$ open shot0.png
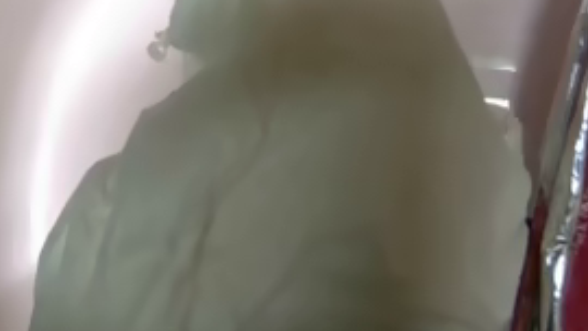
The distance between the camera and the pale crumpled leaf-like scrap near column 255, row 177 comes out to 11.6 centimetres.
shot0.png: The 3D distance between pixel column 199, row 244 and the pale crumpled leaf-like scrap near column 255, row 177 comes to 1.4 centimetres.
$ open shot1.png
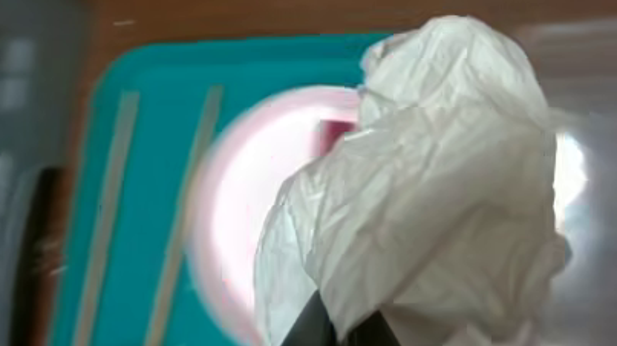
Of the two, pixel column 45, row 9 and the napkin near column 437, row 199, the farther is pixel column 45, row 9.
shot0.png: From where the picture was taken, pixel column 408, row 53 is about 11.5 centimetres away.
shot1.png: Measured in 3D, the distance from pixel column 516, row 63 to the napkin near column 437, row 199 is 3.3 centimetres.
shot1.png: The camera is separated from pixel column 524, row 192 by 10.4 centimetres.
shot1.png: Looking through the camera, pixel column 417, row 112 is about 10.5 centimetres away.
